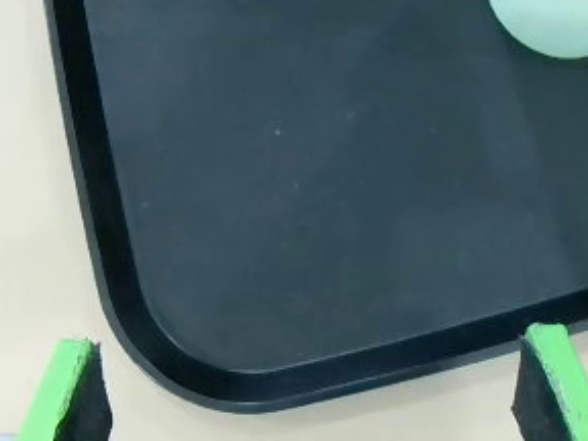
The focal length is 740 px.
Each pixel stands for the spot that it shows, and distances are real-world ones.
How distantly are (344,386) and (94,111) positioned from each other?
149 millimetres

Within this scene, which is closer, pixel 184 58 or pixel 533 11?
pixel 533 11

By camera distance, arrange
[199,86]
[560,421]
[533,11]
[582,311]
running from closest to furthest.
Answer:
[560,421]
[533,11]
[582,311]
[199,86]

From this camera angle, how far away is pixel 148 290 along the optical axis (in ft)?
0.97

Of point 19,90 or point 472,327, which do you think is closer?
point 472,327

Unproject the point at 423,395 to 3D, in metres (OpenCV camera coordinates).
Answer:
(0.051, 0.071, 0.289)

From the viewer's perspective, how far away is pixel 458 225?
0.29 m

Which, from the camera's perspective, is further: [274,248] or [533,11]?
[274,248]

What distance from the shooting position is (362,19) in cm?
29.3

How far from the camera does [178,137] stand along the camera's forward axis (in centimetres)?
29.6

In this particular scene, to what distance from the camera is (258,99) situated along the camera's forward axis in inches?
11.59

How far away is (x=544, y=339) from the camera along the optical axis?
5.07 inches

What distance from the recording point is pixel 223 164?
294 mm

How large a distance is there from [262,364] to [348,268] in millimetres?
51

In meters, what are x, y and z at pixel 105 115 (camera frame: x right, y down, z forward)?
(-0.079, -0.043, 0.299)

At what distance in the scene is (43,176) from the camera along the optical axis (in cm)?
30.5

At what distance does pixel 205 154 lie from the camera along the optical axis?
0.29 m

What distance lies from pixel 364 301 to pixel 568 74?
12.4 centimetres

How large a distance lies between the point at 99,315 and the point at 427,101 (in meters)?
0.16

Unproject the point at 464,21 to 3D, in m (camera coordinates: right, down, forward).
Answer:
(0.070, -0.081, 0.289)

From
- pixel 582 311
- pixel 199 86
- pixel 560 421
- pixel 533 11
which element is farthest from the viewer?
pixel 199 86

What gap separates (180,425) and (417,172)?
0.462ft

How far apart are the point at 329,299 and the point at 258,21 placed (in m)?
0.12
